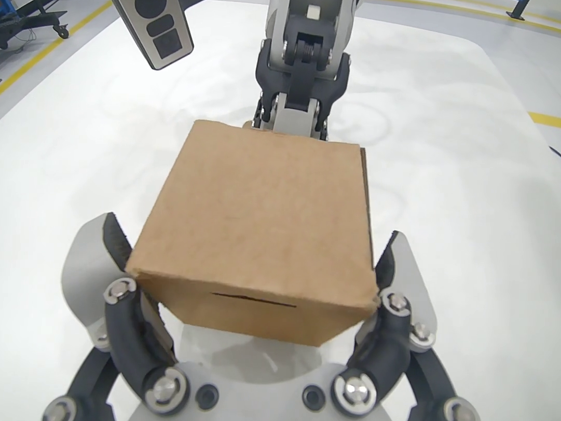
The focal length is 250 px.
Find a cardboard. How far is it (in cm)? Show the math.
Location: (254, 240)
Edge pixels: (149, 215), (371, 251)
Size in pixels = √((371 − 149)² + (251 − 215)²) = 225 px
Real size ≈ 8.3 cm
Distance from the camera = focal length × real size ÷ size in pixels = 250 × 8.3 ÷ 225 = 9.2 cm
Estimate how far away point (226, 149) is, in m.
0.11
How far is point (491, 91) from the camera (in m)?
0.31
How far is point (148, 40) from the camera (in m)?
0.15
